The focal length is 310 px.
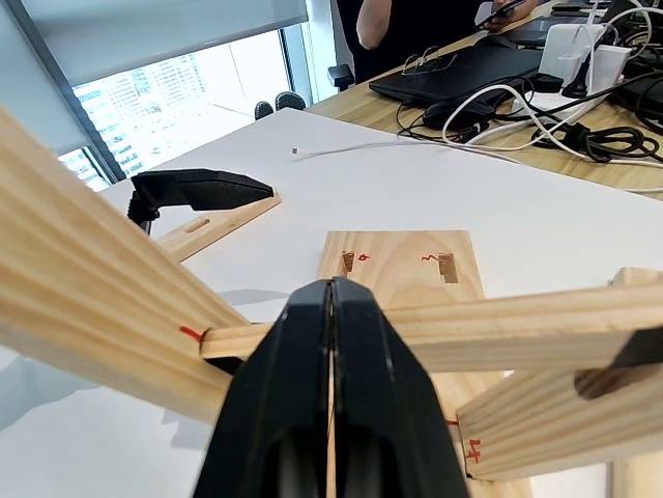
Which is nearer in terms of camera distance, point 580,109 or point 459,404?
point 459,404

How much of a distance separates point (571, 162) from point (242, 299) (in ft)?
1.246

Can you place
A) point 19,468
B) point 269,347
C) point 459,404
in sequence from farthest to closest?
1. point 19,468
2. point 459,404
3. point 269,347

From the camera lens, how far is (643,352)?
73 mm

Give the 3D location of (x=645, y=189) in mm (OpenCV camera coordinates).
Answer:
(299, -74, 295)

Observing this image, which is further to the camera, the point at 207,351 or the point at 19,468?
the point at 19,468

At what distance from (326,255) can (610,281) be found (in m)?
0.219

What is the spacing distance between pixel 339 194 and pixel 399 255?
14.8cm

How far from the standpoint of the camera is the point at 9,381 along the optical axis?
0.262 meters

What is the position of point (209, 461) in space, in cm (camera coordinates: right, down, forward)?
(-2.0, 3.2, 5.2)

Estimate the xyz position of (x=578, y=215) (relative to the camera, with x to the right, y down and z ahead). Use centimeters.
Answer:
(22.8, -4.8, 29.0)

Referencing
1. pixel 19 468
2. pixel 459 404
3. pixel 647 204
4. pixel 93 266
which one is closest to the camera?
pixel 93 266

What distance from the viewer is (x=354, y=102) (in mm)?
566

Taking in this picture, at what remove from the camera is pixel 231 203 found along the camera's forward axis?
0.749 ft

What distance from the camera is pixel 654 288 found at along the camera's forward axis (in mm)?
73

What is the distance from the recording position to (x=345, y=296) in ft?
0.290

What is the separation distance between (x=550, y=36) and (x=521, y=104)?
0.463 feet

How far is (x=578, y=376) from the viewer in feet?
0.320

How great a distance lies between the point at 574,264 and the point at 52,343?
32.0cm

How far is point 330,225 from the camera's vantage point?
13.15 inches

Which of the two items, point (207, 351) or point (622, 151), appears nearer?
point (207, 351)

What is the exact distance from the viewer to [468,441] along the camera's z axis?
158 mm

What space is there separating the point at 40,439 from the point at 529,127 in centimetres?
59.6
